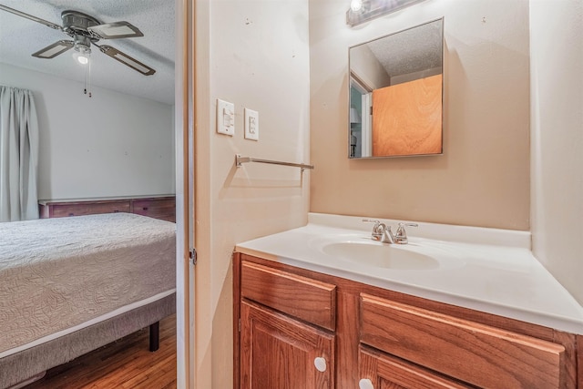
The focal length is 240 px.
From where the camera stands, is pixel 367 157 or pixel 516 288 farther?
pixel 367 157

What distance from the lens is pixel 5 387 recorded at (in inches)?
39.7

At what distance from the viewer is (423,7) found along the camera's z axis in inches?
41.2

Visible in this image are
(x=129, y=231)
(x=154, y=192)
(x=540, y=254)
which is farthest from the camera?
(x=154, y=192)

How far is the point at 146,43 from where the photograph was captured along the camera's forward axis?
7.02 ft

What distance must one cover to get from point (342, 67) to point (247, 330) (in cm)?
126

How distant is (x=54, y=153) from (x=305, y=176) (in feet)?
10.9

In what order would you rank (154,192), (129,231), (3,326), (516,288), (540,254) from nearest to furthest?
(516,288) → (540,254) → (3,326) → (129,231) → (154,192)

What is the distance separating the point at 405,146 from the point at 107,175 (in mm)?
3796

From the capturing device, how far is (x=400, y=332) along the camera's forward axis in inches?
22.4

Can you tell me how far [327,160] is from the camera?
132 cm

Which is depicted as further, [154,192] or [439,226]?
[154,192]

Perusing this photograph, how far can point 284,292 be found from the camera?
2.51 ft

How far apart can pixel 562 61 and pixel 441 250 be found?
595 mm

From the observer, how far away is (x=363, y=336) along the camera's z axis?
2.06 ft

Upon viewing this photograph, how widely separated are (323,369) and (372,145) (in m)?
0.92

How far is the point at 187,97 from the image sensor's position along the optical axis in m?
0.80

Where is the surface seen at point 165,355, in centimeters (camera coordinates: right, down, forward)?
(-77, 99, 150)

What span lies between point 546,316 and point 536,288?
129mm

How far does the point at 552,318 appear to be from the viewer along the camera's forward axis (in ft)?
1.44

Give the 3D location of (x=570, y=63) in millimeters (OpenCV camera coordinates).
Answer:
(607, -285, 531)

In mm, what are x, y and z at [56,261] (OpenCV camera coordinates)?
(-1103, 311, 1145)

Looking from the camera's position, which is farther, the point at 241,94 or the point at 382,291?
the point at 241,94
